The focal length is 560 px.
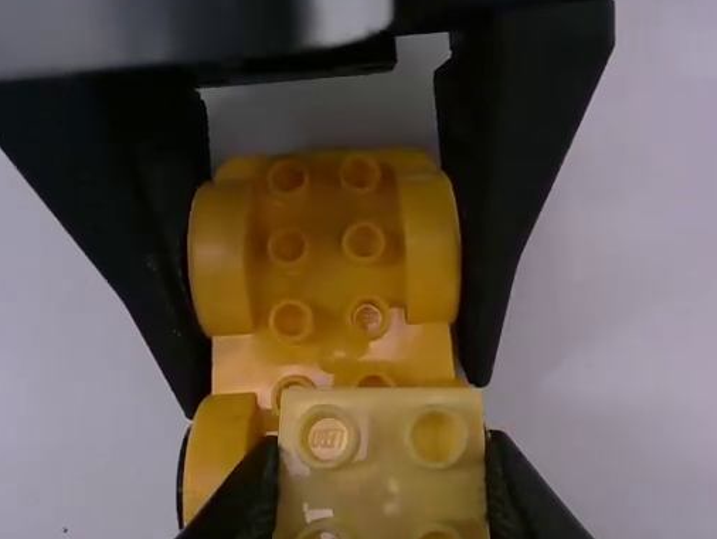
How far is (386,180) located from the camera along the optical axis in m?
0.111

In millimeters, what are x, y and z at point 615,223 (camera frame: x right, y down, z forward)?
(69, -12, 146)

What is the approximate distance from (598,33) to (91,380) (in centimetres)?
13.3

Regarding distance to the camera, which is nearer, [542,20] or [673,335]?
[542,20]

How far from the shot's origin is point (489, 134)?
0.089 metres

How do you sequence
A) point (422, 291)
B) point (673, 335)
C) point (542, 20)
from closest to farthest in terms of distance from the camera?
1. point (542, 20)
2. point (422, 291)
3. point (673, 335)

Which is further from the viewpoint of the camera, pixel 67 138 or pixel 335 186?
pixel 335 186

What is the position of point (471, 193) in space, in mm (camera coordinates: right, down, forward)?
(20, -14, 99)

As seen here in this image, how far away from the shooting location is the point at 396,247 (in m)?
0.105

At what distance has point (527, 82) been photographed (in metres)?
0.083

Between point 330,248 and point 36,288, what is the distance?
0.291ft

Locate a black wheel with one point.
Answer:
[179,481]

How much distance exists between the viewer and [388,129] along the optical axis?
15.6cm

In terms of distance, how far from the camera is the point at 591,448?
130mm

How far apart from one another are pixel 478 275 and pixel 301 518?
52 millimetres

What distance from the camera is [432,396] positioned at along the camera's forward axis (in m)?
0.088

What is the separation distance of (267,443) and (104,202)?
4.8 centimetres

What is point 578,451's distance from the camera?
13.0cm
